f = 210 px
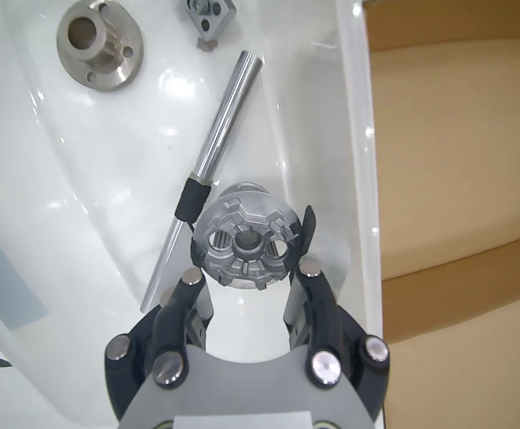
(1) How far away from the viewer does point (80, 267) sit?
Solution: 19cm
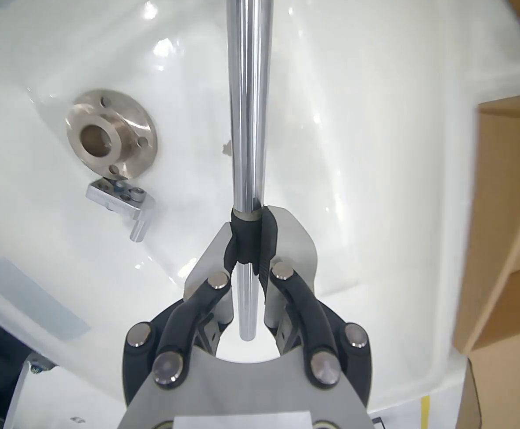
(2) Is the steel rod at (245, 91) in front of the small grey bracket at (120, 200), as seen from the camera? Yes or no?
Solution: yes
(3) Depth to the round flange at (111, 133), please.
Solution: 13cm
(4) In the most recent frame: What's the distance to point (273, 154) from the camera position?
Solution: 16cm
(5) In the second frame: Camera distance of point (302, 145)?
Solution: 16cm
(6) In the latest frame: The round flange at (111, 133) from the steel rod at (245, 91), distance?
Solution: 11cm
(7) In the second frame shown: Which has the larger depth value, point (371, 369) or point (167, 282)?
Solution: point (167, 282)
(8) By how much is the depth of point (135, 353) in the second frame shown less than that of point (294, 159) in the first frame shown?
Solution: 10cm
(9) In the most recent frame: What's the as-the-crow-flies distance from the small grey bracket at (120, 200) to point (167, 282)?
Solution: 10cm
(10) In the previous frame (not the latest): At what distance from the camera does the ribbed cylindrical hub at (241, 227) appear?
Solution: 11cm
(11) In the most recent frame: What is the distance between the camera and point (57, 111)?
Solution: 13cm
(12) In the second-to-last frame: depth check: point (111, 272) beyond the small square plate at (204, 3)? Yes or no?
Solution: yes
